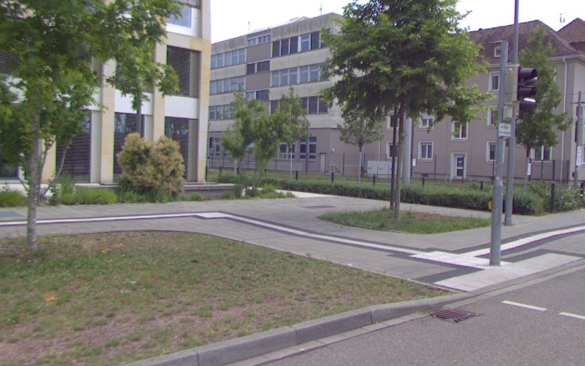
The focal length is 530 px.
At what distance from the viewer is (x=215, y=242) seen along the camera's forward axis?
31.3 feet

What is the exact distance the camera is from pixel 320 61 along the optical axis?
50.6 feet

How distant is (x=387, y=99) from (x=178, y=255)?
27.2ft

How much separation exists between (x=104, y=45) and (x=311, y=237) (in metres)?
5.26

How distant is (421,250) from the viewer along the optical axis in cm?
949

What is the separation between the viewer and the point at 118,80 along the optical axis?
809cm

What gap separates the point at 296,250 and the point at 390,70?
667cm

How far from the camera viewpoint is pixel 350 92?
16.3 m

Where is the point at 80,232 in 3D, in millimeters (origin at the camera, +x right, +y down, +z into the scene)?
(-4131, 933, 10446)

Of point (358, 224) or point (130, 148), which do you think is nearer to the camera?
point (358, 224)

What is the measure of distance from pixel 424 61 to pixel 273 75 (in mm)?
57580

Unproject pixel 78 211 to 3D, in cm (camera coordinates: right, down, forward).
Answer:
(-528, 68, 1320)

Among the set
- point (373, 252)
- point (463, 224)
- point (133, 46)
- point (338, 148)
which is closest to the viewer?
point (133, 46)

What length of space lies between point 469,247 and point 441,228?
2.78 m

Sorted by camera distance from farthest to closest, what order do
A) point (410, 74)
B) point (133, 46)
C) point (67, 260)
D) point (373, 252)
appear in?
point (410, 74) → point (373, 252) → point (133, 46) → point (67, 260)

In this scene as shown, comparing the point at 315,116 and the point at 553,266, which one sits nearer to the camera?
the point at 553,266

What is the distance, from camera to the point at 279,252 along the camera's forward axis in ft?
29.0

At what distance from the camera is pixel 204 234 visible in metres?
10.4

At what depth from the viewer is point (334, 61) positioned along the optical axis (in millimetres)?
15056

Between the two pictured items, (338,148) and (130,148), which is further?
(338,148)

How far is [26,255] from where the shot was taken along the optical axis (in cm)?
769

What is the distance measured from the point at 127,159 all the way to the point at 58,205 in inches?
126

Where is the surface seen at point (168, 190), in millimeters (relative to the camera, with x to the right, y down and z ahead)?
(-4019, 233, 17280)
